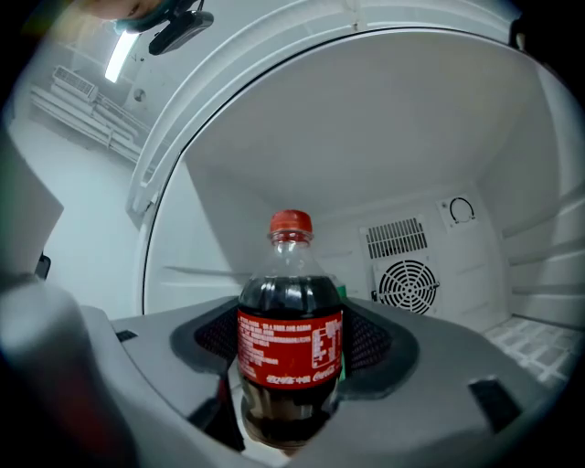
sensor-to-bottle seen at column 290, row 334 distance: 2.1 inches.
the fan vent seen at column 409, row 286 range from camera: 5.6 inches.
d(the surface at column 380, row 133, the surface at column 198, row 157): 6.4 inches.
